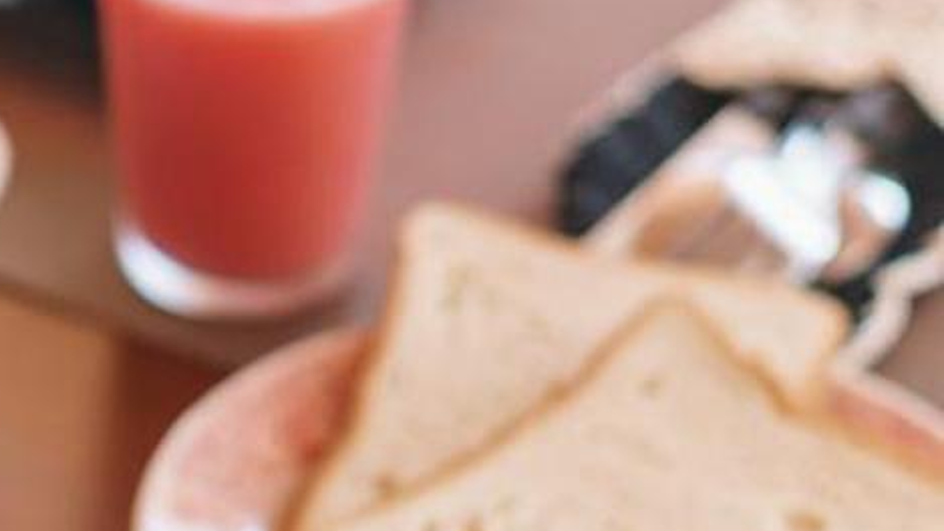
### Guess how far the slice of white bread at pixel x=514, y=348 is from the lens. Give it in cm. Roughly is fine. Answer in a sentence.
The distance from the camera to the slice of white bread at pixel x=514, y=348 is 132 centimetres.

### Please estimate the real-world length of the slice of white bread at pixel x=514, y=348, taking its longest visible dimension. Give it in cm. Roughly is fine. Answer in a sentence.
The longest measurement of the slice of white bread at pixel x=514, y=348 is around 11 centimetres.

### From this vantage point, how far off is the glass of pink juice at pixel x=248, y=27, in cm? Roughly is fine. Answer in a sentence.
From where the picture was taken, the glass of pink juice at pixel x=248, y=27 is about 135 centimetres away.

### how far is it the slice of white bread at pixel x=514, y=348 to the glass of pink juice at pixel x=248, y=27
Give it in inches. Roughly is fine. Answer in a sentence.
Taking depth into account, the slice of white bread at pixel x=514, y=348 and the glass of pink juice at pixel x=248, y=27 are 3 inches apart.

